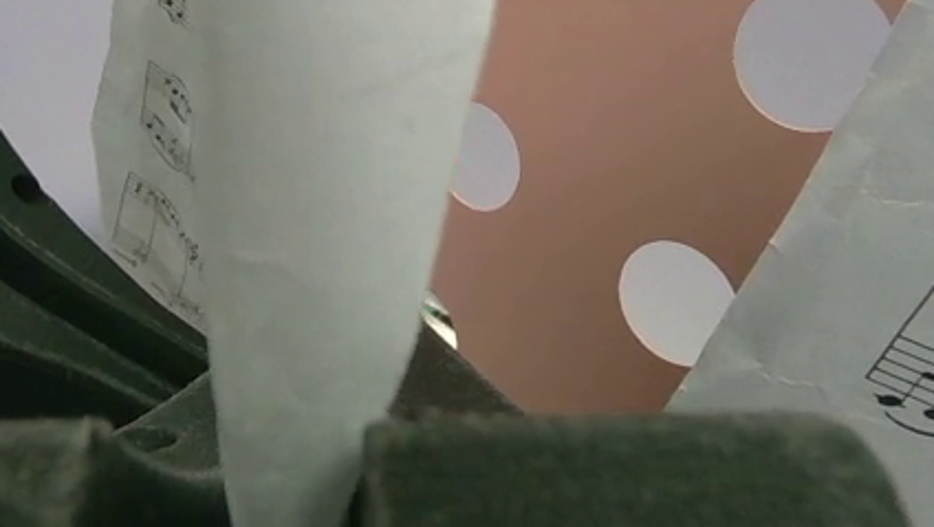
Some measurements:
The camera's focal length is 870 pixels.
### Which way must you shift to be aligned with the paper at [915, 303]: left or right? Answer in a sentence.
In this image, the paper at [915, 303] sits on the gripper's right.

